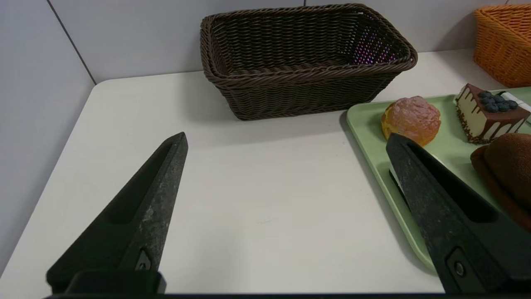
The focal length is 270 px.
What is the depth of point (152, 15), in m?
0.442
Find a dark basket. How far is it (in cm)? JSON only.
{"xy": [305, 59], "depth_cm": 51.2}
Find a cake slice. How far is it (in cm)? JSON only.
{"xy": [493, 116], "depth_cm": 35.3}
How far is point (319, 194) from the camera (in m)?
0.330
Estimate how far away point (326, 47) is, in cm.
50.7
